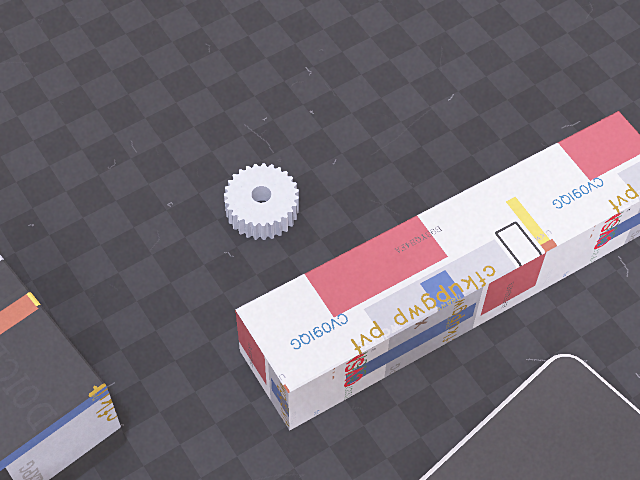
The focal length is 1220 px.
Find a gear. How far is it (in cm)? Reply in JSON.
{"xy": [255, 191], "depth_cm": 57.5}
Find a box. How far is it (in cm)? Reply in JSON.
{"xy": [443, 271], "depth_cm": 51.7}
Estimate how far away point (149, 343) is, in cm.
54.4
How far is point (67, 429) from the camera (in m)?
0.47
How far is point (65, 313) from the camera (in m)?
0.55
